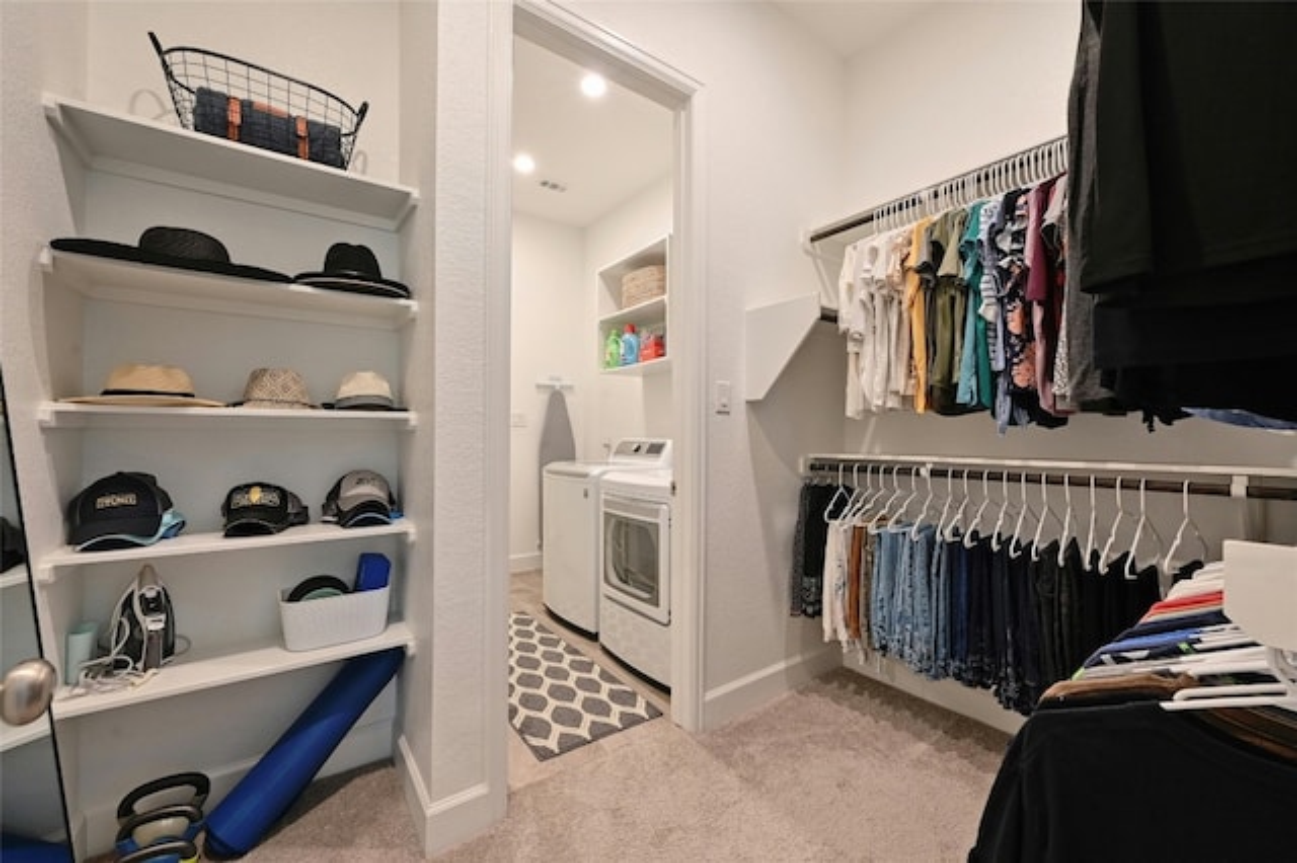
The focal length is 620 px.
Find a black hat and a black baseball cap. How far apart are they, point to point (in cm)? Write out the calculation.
Black hat: pixel (171, 252), depth ≈ 131.5 cm
Black baseball cap: pixel (122, 513), depth ≈ 128.7 cm
Gap in the image plane ≈ 55.5 cm
Depth gap = 131.5 - 128.7 = 2.8 cm
Distance = sqrt(gap in the image plane^2 + depth gap^2) = sqrt(55.5^2 + 2.8^2) = 55.6 cm
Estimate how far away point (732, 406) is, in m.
1.973
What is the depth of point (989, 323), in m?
1.582
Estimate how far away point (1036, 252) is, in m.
1.466
